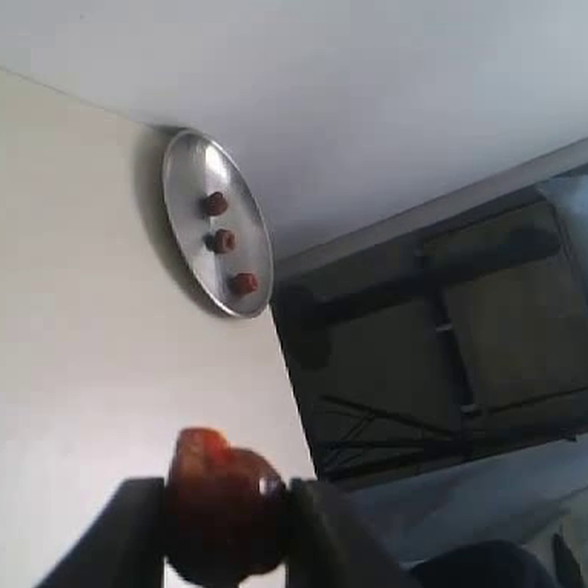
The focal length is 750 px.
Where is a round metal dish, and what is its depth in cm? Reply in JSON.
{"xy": [198, 168], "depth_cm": 81.1}
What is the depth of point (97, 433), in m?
0.555
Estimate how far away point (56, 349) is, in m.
0.545
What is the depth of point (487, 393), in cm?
353.9
